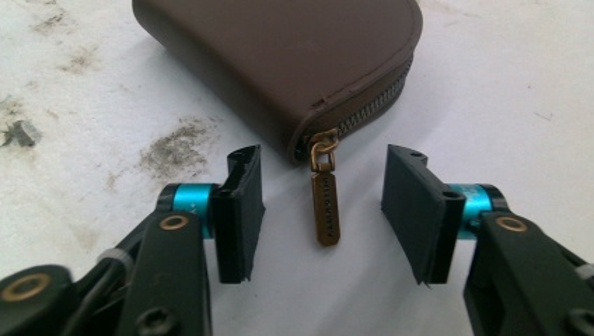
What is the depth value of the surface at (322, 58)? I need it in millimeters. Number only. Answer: 108
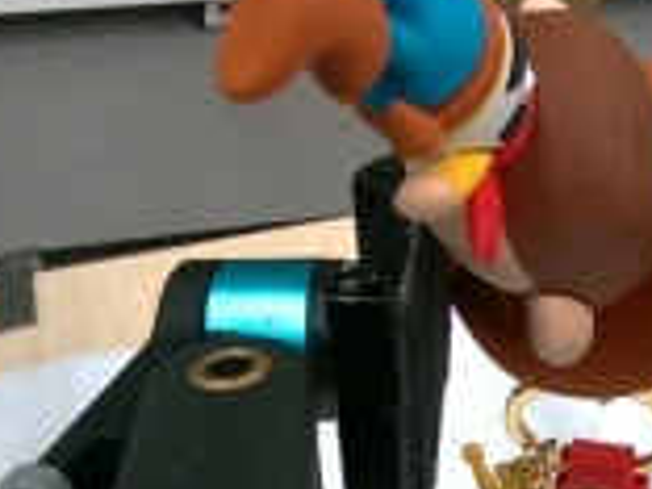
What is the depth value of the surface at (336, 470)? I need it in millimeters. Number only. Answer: 377
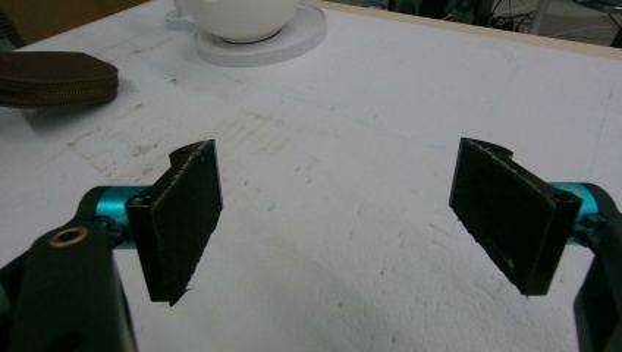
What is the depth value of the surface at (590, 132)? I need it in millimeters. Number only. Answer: 226
